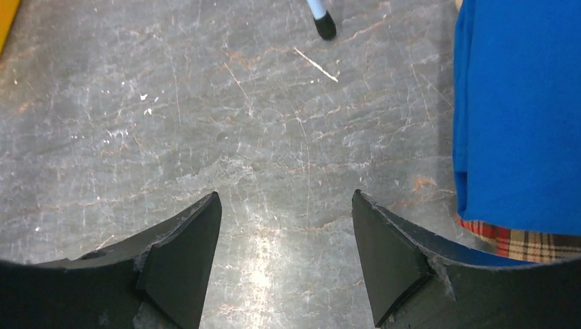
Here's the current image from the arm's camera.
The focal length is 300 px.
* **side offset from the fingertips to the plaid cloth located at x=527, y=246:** right: 15.7 cm
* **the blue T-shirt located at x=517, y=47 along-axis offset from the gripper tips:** 9.5 cm
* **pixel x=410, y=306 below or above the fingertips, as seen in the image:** below
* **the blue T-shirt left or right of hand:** right
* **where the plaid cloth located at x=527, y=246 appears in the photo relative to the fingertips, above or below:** below
